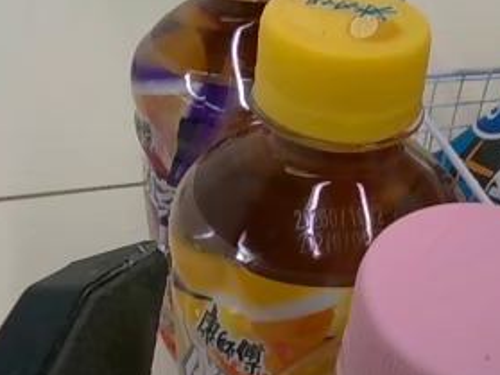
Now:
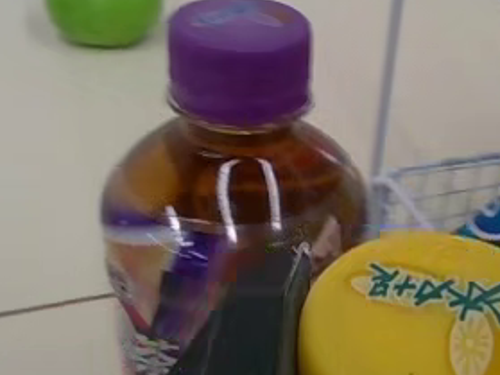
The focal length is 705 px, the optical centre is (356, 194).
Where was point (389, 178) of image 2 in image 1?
hidden
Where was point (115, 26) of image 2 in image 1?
out of view
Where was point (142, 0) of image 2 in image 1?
out of view
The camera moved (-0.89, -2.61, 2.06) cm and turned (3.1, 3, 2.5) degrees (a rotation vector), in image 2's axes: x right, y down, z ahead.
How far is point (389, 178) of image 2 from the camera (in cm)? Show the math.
In image 1: hidden, so can't triangulate
Depth by eye ~ 28.4 cm
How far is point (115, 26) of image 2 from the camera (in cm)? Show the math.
In image 1: out of view, so can't triangulate
Depth by eye ~ 46.0 cm
